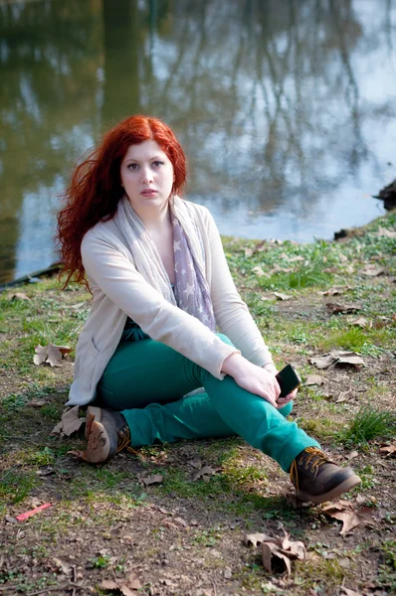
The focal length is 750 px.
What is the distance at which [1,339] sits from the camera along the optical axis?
474cm

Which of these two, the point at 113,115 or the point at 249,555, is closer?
the point at 249,555

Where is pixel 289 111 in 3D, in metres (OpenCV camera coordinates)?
(1.60, -3.27, 13.13)

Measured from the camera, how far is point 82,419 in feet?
11.6

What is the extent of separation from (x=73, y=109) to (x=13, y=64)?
430 centimetres

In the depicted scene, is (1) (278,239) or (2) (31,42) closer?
(1) (278,239)

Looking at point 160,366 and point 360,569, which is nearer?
point 360,569

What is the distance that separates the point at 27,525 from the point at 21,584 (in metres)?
0.34

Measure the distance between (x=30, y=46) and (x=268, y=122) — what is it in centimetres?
841

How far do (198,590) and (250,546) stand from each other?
0.94 ft

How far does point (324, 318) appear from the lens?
4.91 metres

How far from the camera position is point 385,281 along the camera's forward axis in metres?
5.54

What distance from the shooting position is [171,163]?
3.56 meters

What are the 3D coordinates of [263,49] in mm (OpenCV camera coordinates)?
(1585, -6061, 18203)

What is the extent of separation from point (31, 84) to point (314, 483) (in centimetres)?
1351

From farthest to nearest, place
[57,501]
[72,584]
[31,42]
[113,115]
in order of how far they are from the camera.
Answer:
[31,42] > [113,115] > [57,501] > [72,584]

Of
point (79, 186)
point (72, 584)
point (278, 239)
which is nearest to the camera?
point (72, 584)

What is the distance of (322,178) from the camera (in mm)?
10141

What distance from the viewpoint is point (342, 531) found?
273 cm

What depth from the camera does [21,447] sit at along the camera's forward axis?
340cm

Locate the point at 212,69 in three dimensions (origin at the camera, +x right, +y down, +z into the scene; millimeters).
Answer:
(315, -5012, 16359)

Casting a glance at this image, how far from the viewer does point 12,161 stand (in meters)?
10.5

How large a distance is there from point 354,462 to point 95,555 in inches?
47.7
